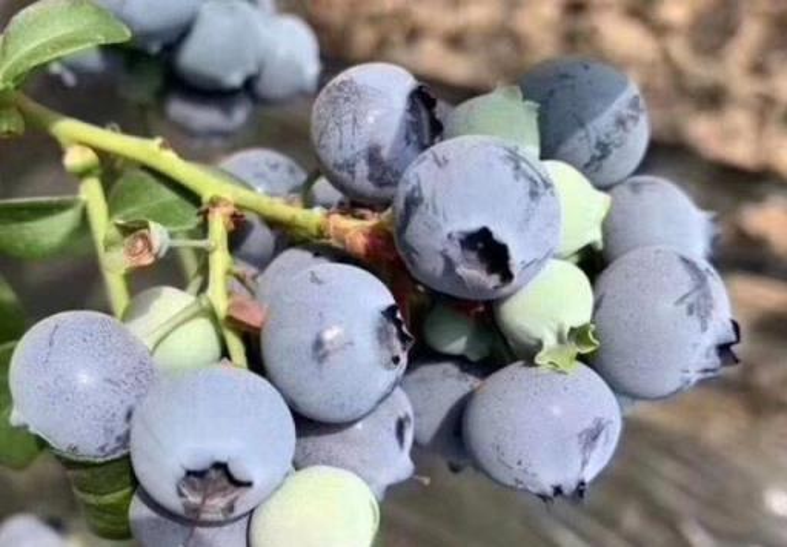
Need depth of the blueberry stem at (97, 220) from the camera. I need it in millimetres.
260 millimetres.
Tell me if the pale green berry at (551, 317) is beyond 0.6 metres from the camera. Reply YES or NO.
NO.
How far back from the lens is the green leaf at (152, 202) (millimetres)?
256 millimetres.
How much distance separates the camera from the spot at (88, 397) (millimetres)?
229 millimetres.
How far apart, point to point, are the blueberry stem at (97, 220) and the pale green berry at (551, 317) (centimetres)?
5.8 centimetres.
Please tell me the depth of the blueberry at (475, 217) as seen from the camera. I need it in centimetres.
22.1 centimetres.
